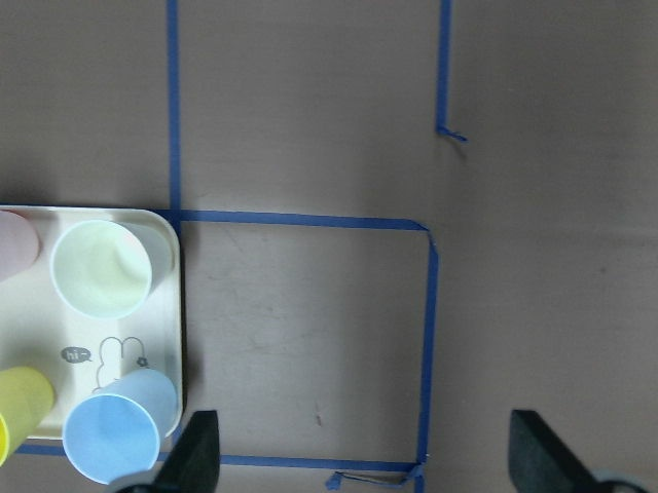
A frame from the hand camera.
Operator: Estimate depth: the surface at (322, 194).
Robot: 44.0 cm
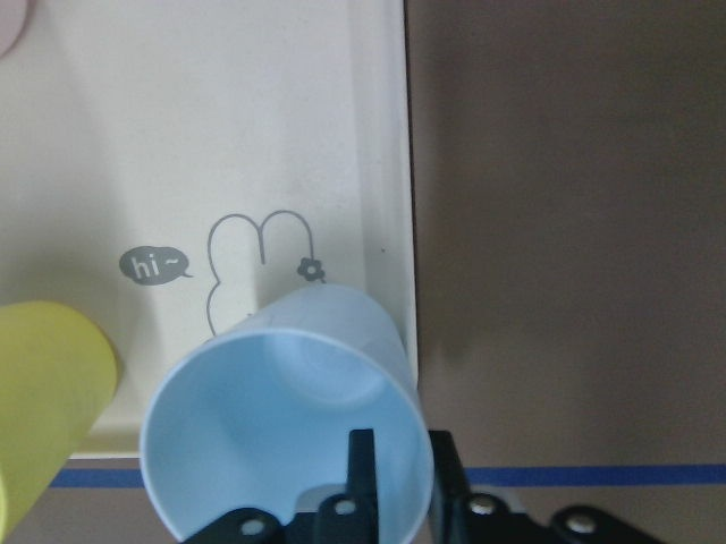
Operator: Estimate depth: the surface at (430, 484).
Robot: 13.8 cm
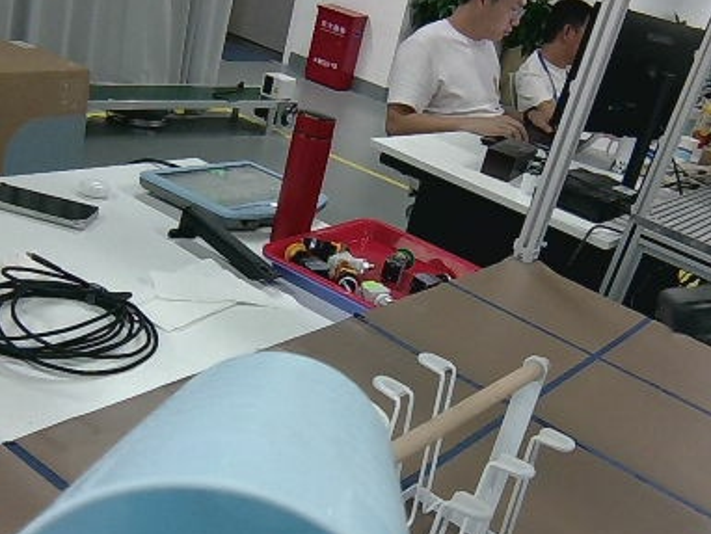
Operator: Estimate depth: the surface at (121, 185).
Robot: 151.1 cm
